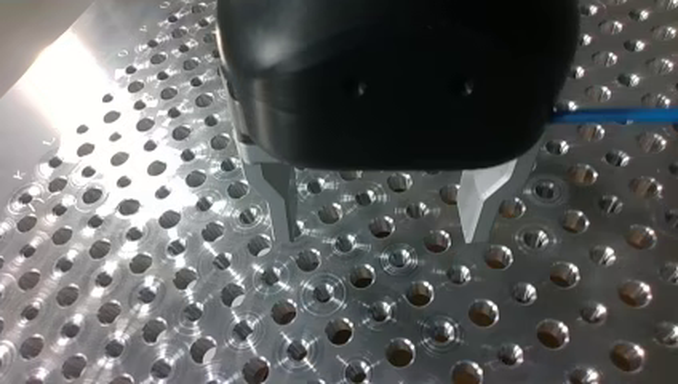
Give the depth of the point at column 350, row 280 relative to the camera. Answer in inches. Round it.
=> roughly 6 in
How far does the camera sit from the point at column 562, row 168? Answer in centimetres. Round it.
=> roughly 17 cm
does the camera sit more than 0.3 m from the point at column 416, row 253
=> no
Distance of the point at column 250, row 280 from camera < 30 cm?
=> yes
